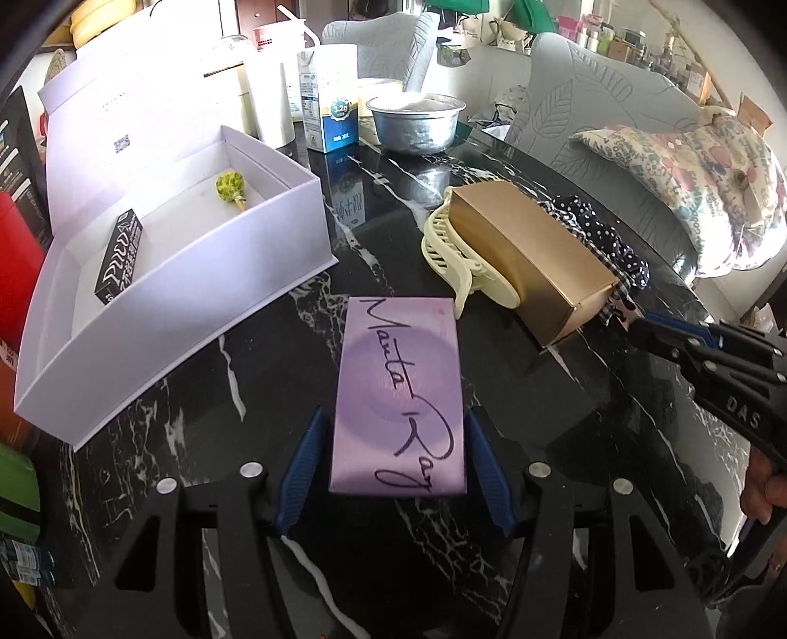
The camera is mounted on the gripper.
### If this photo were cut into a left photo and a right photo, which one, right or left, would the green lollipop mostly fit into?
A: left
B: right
A: left

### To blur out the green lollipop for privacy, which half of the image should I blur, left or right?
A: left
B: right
A: left

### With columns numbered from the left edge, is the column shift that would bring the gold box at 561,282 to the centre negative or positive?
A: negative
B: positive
A: negative

